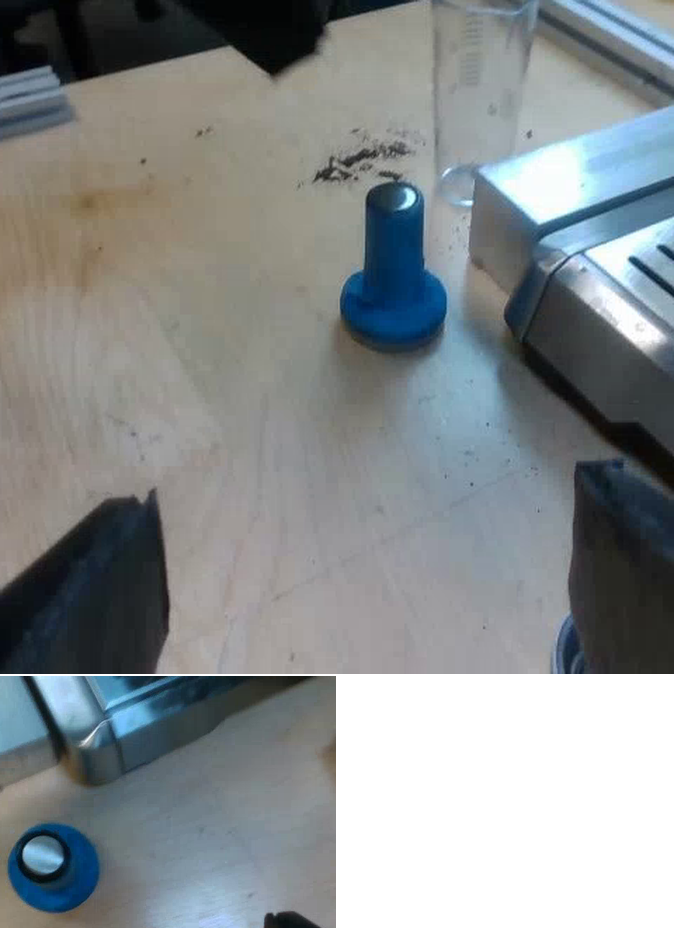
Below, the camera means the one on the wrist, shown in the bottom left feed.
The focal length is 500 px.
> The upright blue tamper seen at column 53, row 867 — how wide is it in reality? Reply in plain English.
The real-world width of the upright blue tamper seen at column 53, row 867 is close to 5.1 cm.
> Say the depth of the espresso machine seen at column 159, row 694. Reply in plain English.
Measured from the camera, the espresso machine seen at column 159, row 694 is 25.3 cm away.
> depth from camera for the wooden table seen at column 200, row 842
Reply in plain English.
The wooden table seen at column 200, row 842 is at a depth of 29.4 cm.
